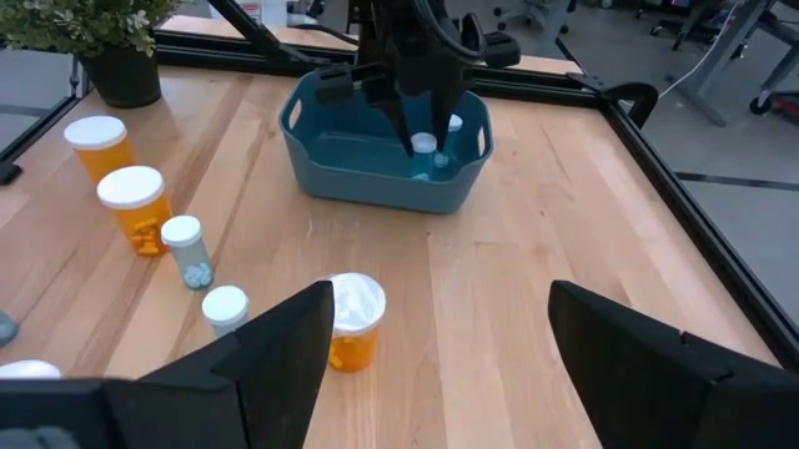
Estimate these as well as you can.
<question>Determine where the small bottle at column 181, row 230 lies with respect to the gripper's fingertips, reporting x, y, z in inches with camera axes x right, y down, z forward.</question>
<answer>(-6.7, -0.6, 7.1)</answer>
